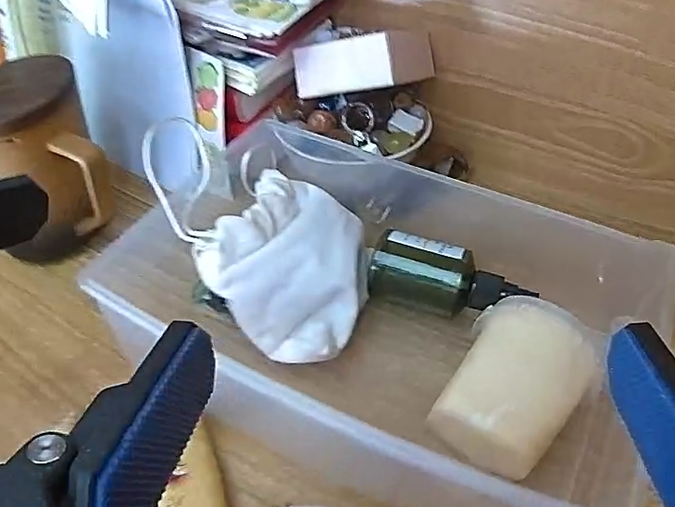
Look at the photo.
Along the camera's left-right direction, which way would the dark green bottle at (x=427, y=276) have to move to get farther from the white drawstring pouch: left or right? right
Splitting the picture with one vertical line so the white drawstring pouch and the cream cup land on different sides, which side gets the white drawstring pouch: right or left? left
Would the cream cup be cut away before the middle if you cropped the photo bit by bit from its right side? yes
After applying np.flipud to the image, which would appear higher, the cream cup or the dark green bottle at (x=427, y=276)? the cream cup
